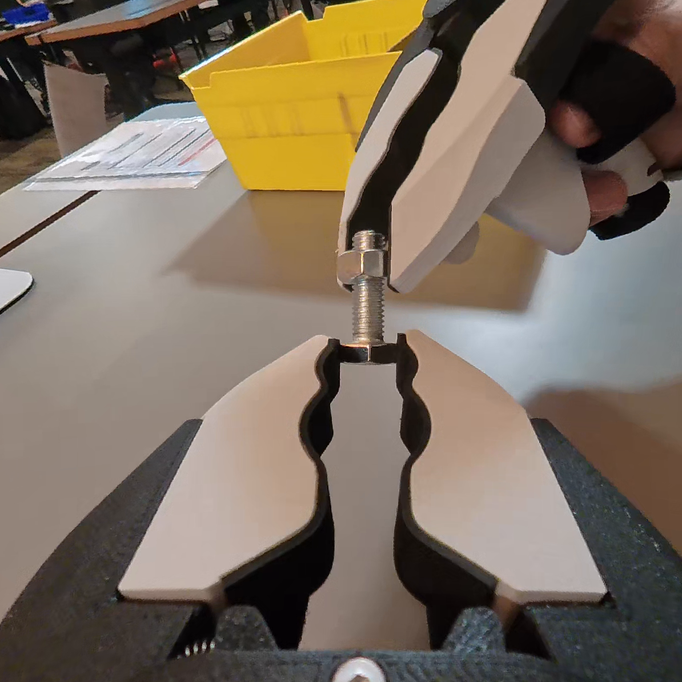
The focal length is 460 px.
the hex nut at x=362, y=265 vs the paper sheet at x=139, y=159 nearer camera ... The hex nut
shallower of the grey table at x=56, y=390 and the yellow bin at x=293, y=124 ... The grey table
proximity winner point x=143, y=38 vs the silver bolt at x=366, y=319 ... The silver bolt at x=366, y=319
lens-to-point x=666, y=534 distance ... 16 centimeters
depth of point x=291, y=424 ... 9 centimeters
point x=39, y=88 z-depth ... 441 centimeters
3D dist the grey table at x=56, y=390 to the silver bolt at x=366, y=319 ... 26 centimeters
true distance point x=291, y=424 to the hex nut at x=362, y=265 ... 5 centimeters
